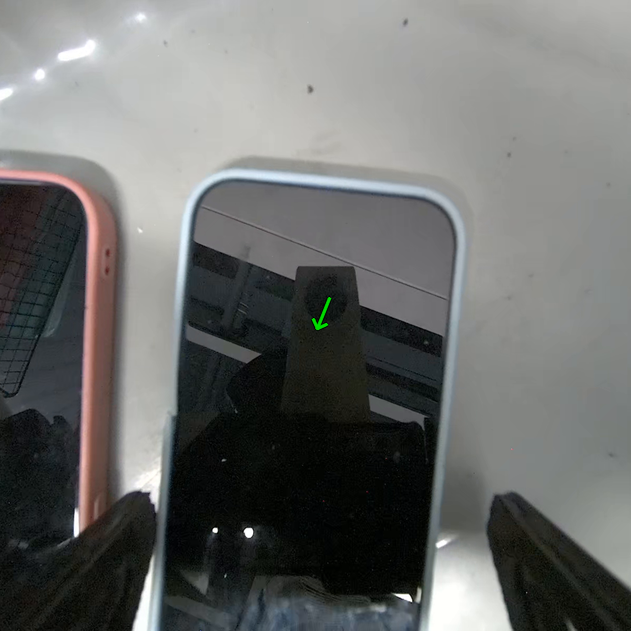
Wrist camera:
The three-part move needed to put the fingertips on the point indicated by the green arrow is 0.4cm left, 4.0cm up and 2.4cm forward.
